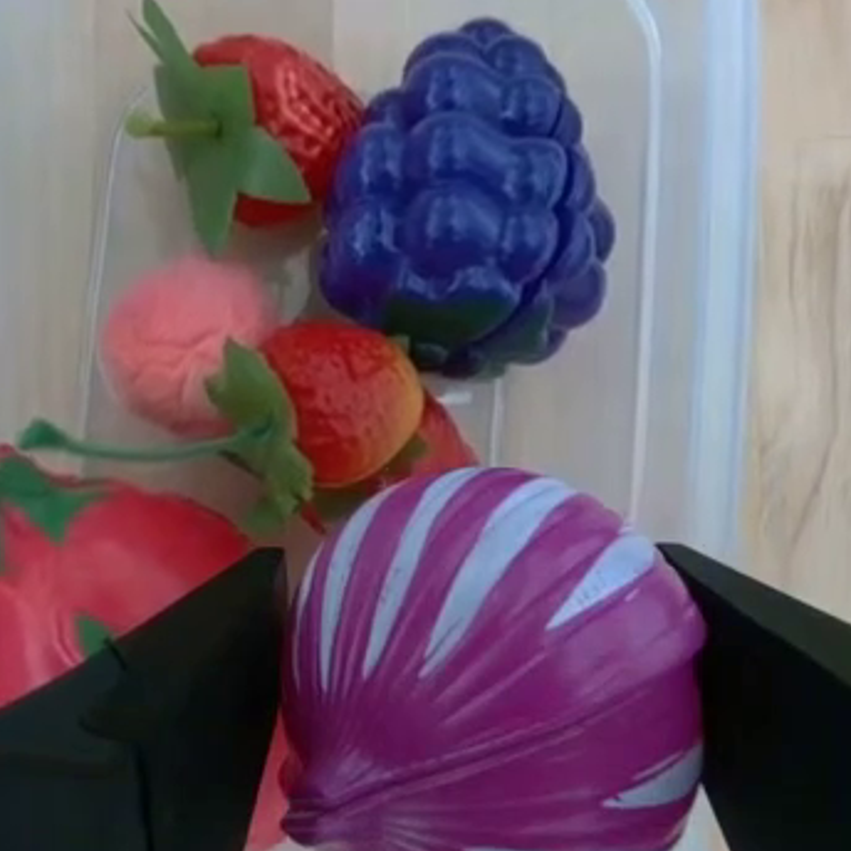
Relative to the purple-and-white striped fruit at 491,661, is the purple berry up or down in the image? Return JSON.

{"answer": "up"}

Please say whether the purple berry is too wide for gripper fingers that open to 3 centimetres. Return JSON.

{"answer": true}

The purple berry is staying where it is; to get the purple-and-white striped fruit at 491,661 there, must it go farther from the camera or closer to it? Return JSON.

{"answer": "farther"}

